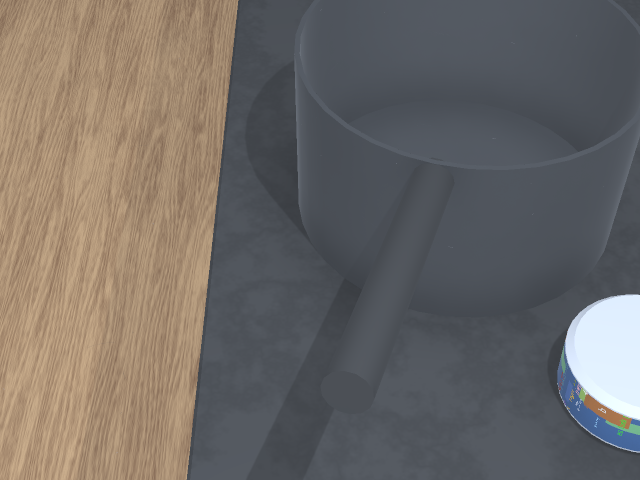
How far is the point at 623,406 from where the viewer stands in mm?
592

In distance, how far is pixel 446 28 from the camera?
2.517ft

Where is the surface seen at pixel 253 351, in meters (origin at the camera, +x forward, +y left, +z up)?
(0.656, 0.037, -0.061)

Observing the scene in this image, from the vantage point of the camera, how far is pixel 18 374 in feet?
4.97

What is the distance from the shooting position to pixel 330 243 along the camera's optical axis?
2.259 feet

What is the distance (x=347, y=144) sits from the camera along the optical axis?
2.033 feet

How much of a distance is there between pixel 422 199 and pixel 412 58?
23.5 centimetres

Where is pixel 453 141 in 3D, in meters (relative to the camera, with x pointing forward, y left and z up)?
(0.777, -0.087, 0.064)

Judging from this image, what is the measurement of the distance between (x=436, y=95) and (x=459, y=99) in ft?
0.05

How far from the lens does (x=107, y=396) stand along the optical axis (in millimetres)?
1492

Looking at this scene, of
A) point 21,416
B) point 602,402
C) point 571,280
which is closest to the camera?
point 602,402

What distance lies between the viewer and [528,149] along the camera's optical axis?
773mm

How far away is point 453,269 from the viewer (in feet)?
2.12

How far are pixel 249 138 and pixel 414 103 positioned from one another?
0.12 m

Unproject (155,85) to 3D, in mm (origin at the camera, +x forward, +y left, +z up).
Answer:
(1932, 267, 250)

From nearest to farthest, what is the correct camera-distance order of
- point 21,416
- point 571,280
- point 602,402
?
point 602,402, point 571,280, point 21,416

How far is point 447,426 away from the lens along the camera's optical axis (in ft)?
2.04

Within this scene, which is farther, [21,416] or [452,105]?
[21,416]

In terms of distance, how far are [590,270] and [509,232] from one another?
0.321 ft

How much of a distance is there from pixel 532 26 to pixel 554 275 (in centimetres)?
17.4

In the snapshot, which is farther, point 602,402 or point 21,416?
point 21,416

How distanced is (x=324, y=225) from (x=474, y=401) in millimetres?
133
